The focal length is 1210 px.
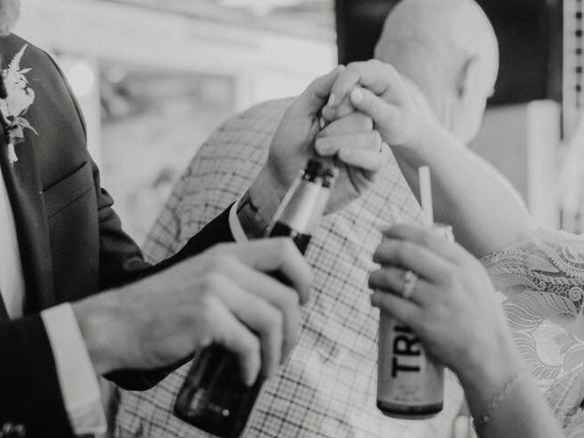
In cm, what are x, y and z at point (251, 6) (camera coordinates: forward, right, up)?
(956, -31, 165)

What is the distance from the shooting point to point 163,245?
281 cm

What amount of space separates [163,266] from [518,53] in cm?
301

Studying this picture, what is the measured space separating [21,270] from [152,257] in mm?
1320

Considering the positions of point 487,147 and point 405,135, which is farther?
point 487,147

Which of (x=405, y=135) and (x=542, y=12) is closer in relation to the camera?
(x=405, y=135)

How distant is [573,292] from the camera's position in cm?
188

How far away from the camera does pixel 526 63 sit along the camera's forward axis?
172 inches

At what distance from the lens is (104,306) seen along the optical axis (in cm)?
117

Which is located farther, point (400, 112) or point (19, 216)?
point (400, 112)

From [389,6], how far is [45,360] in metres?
3.39

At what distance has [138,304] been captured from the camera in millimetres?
1159

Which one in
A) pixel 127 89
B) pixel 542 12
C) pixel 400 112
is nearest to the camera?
pixel 400 112

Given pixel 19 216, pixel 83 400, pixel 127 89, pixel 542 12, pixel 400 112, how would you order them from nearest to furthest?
pixel 83 400, pixel 19 216, pixel 400 112, pixel 542 12, pixel 127 89

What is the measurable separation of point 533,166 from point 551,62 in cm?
38

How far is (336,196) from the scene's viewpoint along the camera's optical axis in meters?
1.74

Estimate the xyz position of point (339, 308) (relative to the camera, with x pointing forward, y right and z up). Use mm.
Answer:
(2553, 102, -190)

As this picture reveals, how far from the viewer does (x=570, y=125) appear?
5.21 m

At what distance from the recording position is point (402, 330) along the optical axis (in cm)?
122

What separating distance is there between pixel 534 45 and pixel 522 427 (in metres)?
3.32

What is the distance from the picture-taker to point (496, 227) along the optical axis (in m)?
1.91

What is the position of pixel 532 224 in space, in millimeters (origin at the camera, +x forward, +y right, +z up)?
(1982, 398, -9)

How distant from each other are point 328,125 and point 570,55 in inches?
154
